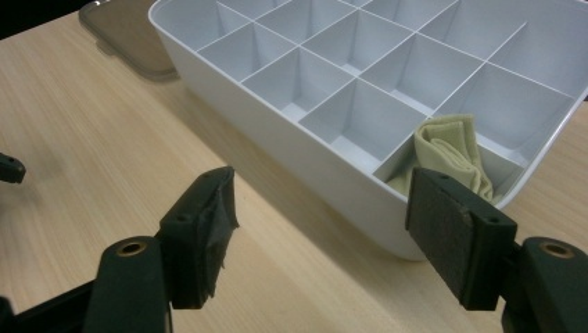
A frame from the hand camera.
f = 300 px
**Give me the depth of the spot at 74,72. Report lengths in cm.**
About 34.1 cm.

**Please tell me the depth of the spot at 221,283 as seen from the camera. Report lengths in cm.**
About 20.0 cm.

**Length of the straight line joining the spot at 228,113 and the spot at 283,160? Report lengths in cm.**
About 6.7 cm.

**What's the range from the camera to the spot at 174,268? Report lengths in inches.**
About 2.7 in.

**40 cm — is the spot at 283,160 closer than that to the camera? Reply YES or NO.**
YES.

